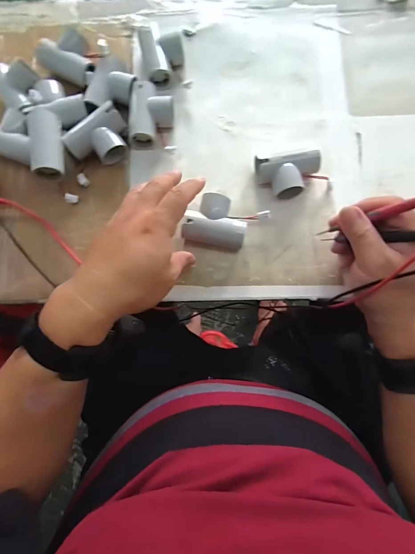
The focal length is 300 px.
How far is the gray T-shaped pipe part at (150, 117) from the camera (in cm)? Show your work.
Edge pixels: (146, 80), (146, 146)
Real span ≈ 8.4 cm
Span in the image = 146 - 80 = 66 px
Distance = focal length × real span / span in the image = 300 × 8.4 / 66 = 38.2 cm
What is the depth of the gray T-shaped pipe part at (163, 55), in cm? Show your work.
Edge pixels: (152, 28), (152, 82)
Real span ≈ 7.2 cm
Span in the image = 82 - 28 = 54 px
Distance = focal length × real span / span in the image = 300 × 7.2 / 54 = 40.0 cm
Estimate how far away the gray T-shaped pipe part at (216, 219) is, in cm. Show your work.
Edge pixels: (185, 213), (246, 227)
Real span ≈ 7.6 cm
Span in the image = √((246 - 185)² + (227 - 213)²) = 63 px
Distance = focal length × real span / span in the image = 300 × 7.6 / 63 = 36.2 cm
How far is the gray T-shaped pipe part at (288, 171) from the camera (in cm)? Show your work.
Edge pixels: (254, 167), (320, 167)
Real span ≈ 8.1 cm
Span in the image = 320 - 254 = 66 px
Distance = focal length × real span / span in the image = 300 × 8.1 / 66 = 36.8 cm
